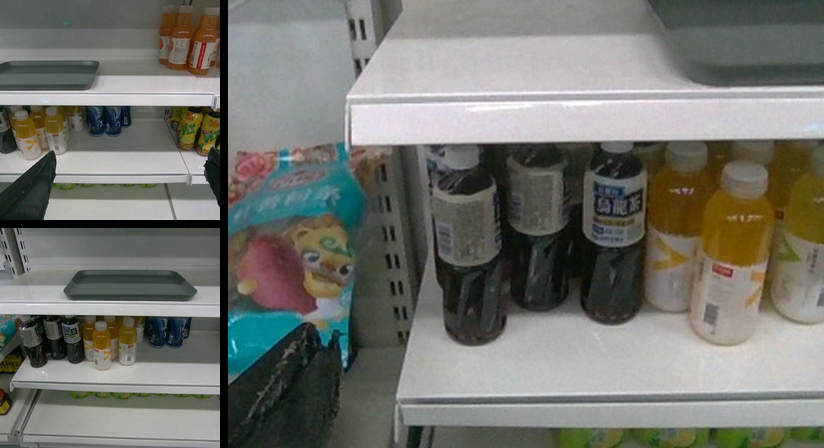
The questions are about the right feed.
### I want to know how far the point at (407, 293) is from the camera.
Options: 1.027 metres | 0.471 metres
1.027 metres

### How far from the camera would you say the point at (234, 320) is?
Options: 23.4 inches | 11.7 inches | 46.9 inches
23.4 inches

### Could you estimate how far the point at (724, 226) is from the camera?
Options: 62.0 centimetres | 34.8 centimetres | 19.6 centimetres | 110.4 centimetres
62.0 centimetres

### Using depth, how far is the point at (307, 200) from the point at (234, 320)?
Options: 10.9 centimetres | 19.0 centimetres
19.0 centimetres

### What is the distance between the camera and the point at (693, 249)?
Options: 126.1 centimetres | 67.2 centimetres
67.2 centimetres

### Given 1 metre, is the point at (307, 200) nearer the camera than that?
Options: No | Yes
Yes

